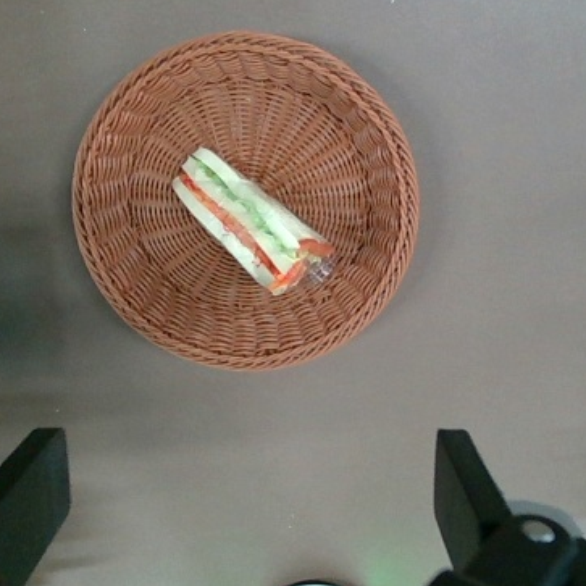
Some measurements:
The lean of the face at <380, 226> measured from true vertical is 31 degrees.
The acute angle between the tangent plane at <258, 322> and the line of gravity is 50 degrees.
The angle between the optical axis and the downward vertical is 21 degrees.
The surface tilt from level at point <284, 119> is 4 degrees.
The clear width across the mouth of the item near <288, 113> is 10.8 in.
